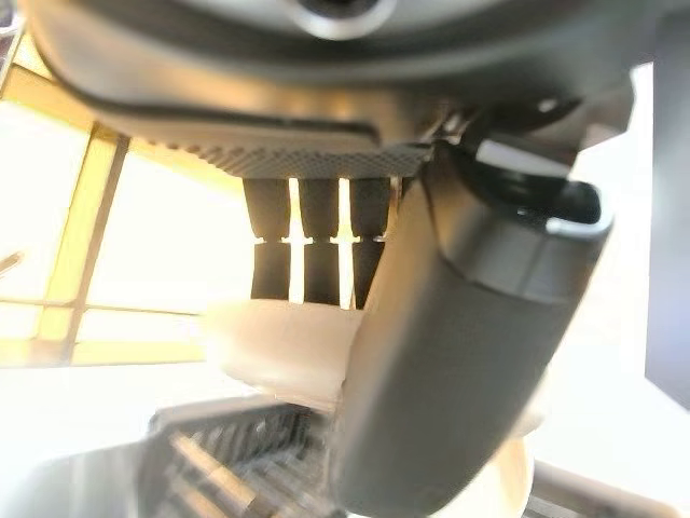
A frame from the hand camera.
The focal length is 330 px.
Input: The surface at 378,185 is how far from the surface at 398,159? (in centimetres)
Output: 4
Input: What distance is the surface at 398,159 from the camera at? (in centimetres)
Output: 8
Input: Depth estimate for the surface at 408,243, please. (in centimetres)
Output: 6
